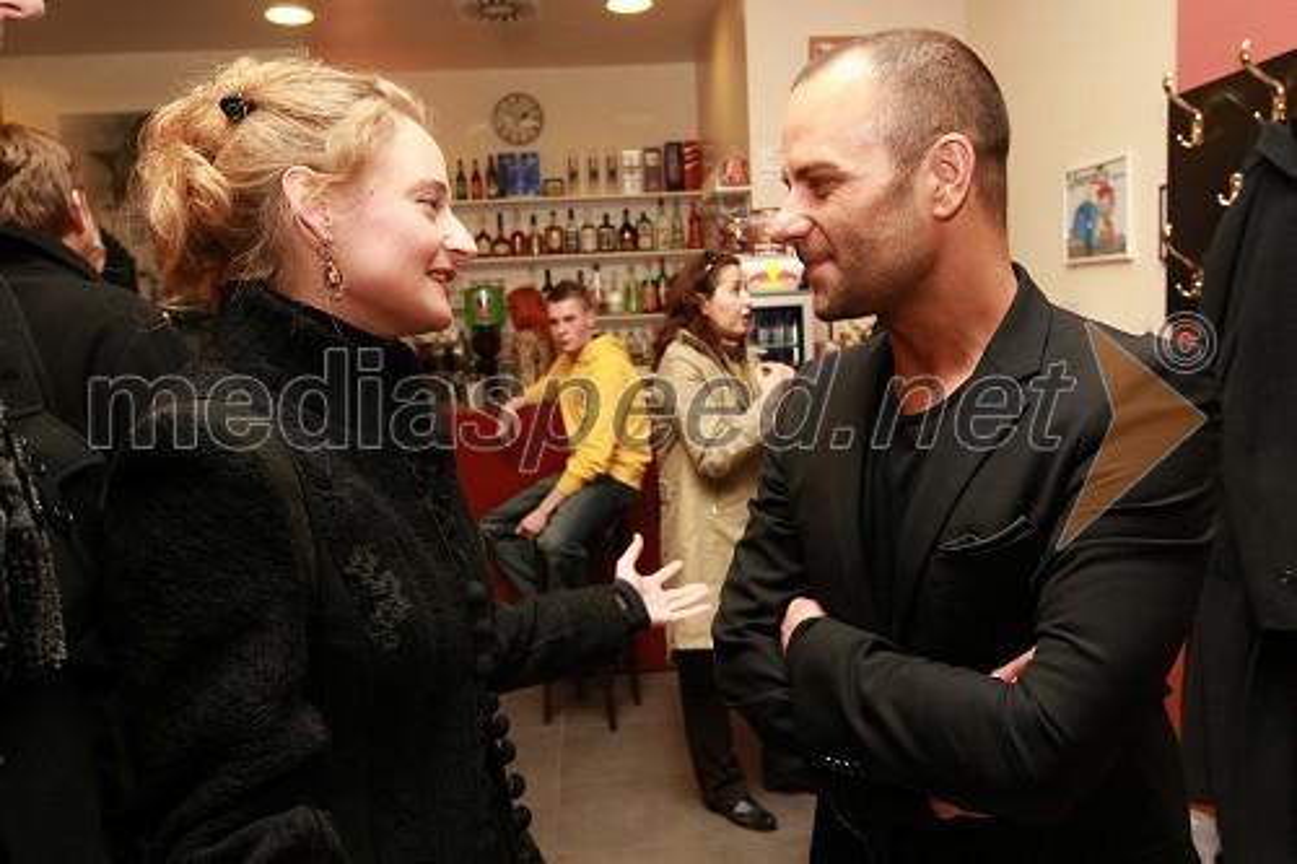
What's the camera depth reading for the dark trousers @ (x=709, y=730)? 3.54 meters
Measure the width of the seated young man from the image. 0.44 meters
Depth reading at the seated young man? 3.93 meters
Estimate the real-world distance between the seated young man @ (x=590, y=457) and the dark trousers @ (x=709, y=730). 0.85 meters
